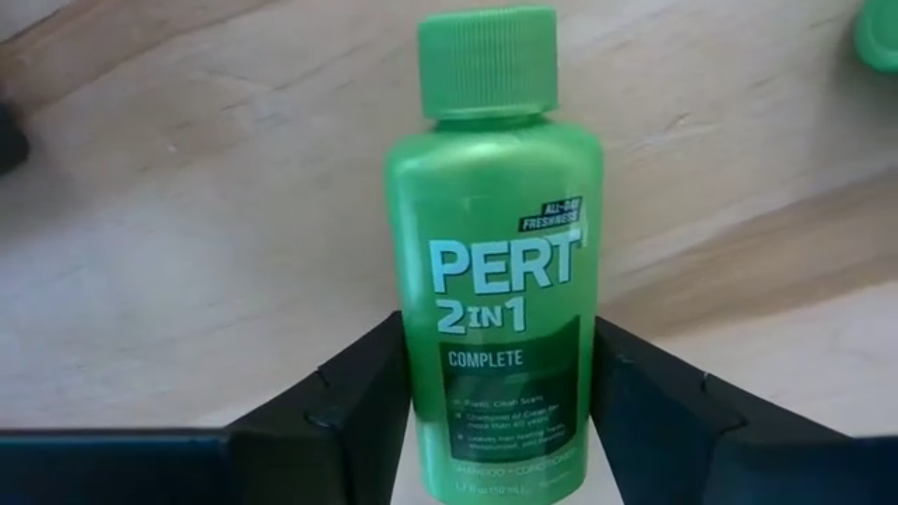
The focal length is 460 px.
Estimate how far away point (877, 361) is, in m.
0.117
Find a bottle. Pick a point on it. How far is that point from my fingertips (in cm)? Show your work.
Where the fingertips would meet: at (493, 336), depth ≈ 11.0 cm
Bottle: at (494, 180), depth ≈ 7.0 cm
Forward = object depth − fingertip depth = 7.0 − 11.0 = -4.0 cm
Right of the fingertips ≈ -0.4 cm
Down from the fingertips ≈ -3.1 cm
Straight-line distance = √(forward² + right² + down²) = √((-4.0)² + (-0.4)² + (-3.1)²) = 5.1 cm
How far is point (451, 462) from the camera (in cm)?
8.8
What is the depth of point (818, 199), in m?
0.098
